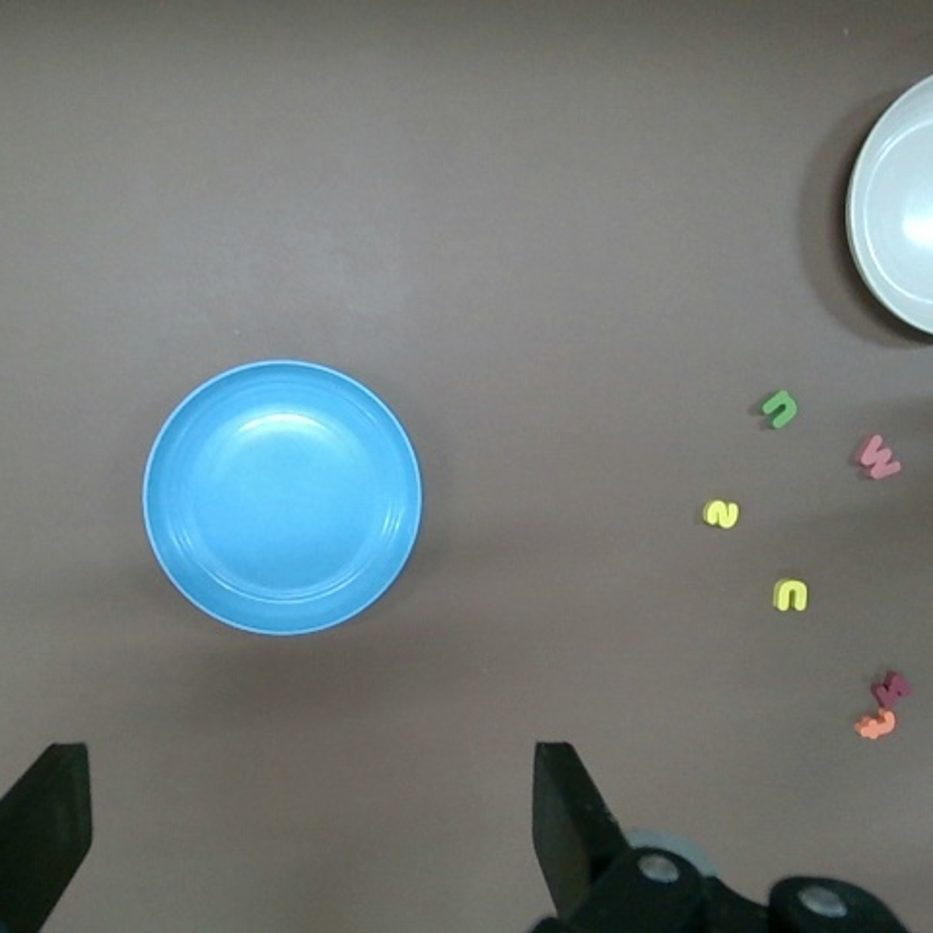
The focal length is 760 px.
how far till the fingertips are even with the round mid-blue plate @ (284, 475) 393 millimetres
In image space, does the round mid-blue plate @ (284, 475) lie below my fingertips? no
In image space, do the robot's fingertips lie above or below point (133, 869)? above
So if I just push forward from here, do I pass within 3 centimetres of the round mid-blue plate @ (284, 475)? no
